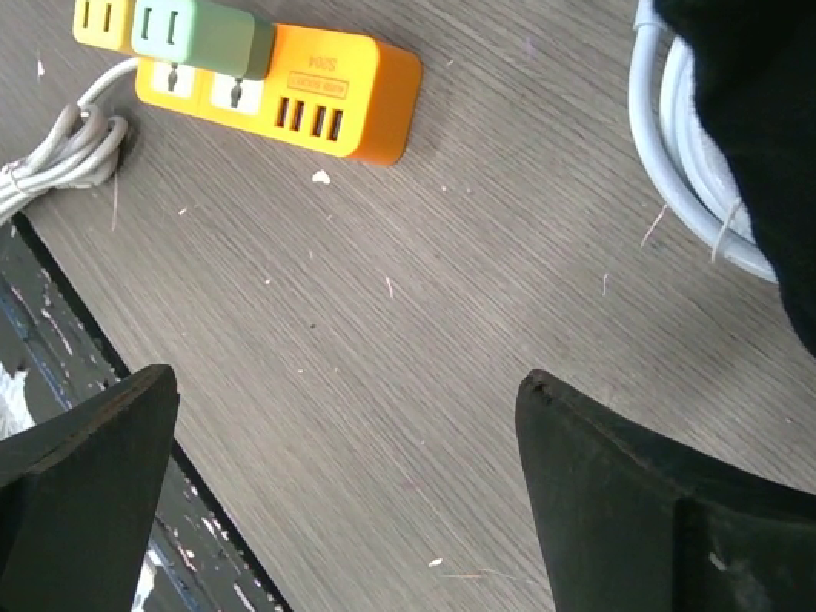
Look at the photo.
Find the distance between the green plug at (197, 33) and the camera.
A. 105.1 cm
B. 25.9 cm
C. 52.1 cm
D. 211.8 cm
B. 25.9 cm
Would the gripper still be short of the yellow plug at (102, 16) after advancing 40 cm in the direction it points?
A. No
B. Yes
A. No
Operator question: is the green plug at (197, 33) on the right of the gripper?
A. No
B. Yes
A. No
